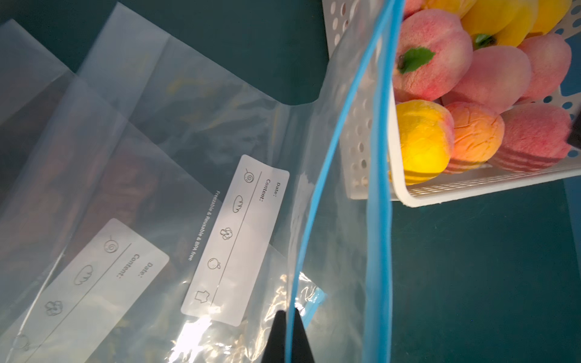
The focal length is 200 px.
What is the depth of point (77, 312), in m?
0.149
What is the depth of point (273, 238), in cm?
19.3
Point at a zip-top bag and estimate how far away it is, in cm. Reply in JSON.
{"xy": [220, 132], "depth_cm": 18.2}
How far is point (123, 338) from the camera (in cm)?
15.7
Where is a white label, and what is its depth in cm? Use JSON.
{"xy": [235, 235], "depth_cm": 18.3}
